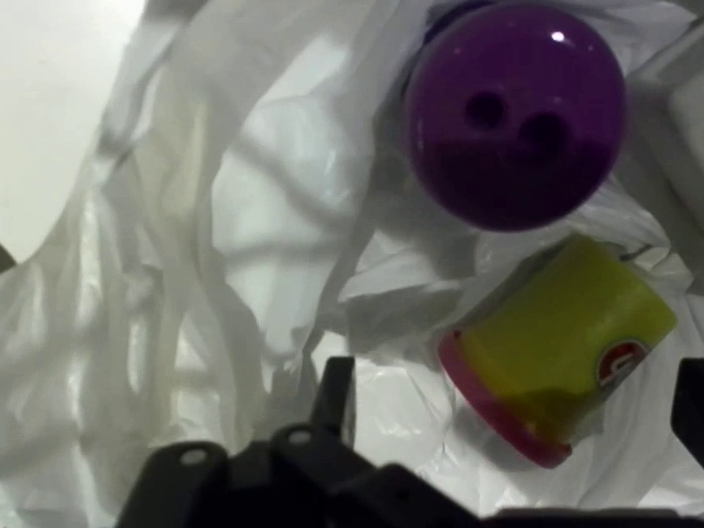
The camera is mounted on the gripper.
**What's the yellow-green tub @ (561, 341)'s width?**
Maybe 3.9 centimetres.

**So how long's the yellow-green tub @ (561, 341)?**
I'd put the yellow-green tub @ (561, 341) at 5.6 centimetres.

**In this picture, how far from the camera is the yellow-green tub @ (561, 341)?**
Around 16.0 centimetres.

